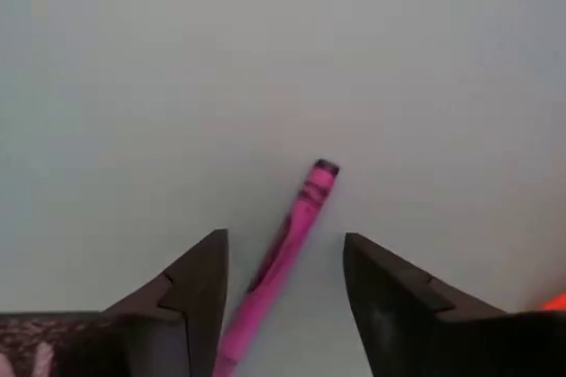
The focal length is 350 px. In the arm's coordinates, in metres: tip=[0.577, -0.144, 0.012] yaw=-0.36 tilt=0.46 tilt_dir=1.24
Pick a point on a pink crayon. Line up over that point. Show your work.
Pink crayon: pixel (288, 241)
Spot straight below the gripper: (287, 250)
Offset right in the image ≈ 0.000 m
Offset up in the image ≈ 0.003 m
Image right, in the arm's axes = (cos(yaw), sin(yaw)) = (cos(-0.36), sin(-0.36)) = (0.936, -0.352)
Image up, in the arm's axes = (-sin(yaw), cos(yaw)) = (0.352, 0.936)
Move = offset right × image right + offset up × image up = 0.000 × (0.936, -0.352) + 0.003 × (0.352, 0.936) = (0.001, 0.003) m
New position = tip + move = (0.577, -0.144) + (0.001, 0.003) = (0.578, -0.141) m
Distance to move = √(0.001² + 0.003²) = 0.003 m
Lined up before the move (within 0.02 m)? 0.003 < 0.02, so yes
